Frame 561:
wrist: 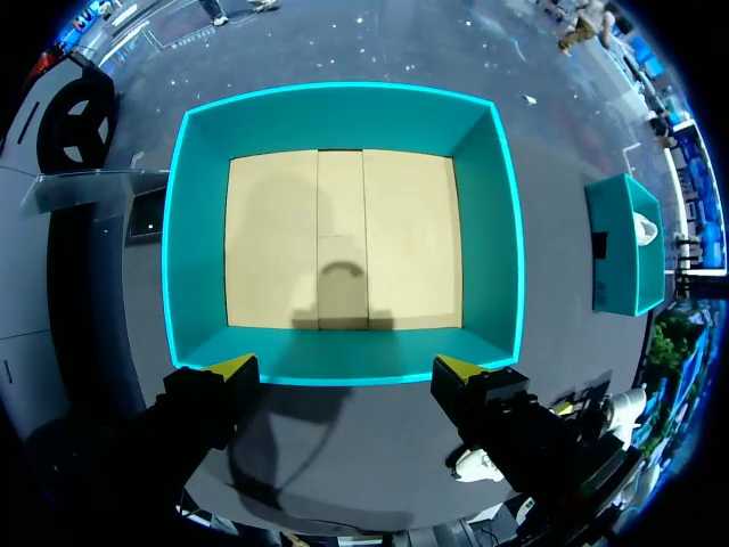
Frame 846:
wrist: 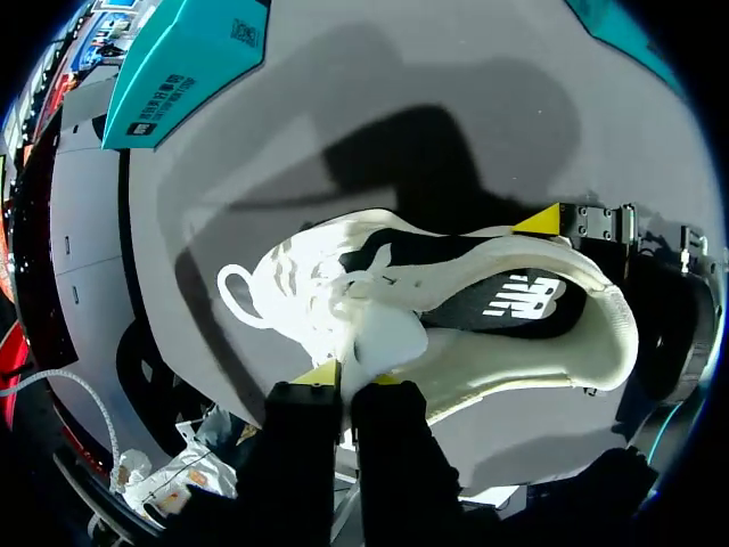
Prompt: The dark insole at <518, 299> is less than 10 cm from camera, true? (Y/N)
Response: N

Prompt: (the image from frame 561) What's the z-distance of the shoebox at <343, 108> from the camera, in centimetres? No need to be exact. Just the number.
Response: 23

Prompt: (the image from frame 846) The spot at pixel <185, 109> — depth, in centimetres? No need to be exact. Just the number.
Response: 25

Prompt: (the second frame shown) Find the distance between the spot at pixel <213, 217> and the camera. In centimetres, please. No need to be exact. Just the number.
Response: 29

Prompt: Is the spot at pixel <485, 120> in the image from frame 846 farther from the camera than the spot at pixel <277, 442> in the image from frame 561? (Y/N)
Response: N

